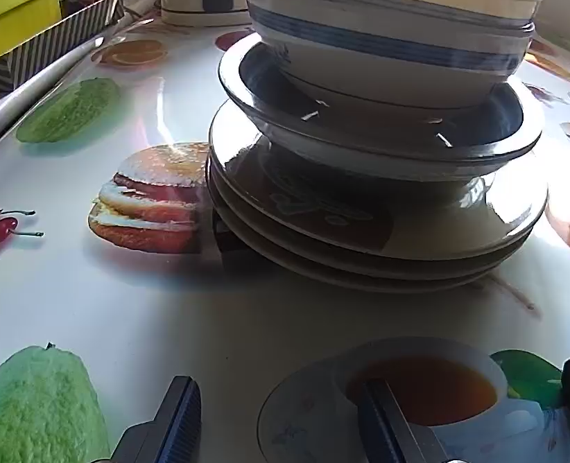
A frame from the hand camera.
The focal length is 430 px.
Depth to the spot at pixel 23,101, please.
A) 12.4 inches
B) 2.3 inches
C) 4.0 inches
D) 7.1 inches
A) 12.4 inches

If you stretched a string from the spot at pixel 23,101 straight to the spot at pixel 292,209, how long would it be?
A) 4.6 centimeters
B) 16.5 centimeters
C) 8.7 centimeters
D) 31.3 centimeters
D) 31.3 centimeters

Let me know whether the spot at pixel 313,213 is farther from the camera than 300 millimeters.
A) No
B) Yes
A) No

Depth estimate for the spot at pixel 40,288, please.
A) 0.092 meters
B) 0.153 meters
B) 0.153 meters

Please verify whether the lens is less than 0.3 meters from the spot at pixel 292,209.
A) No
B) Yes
B) Yes

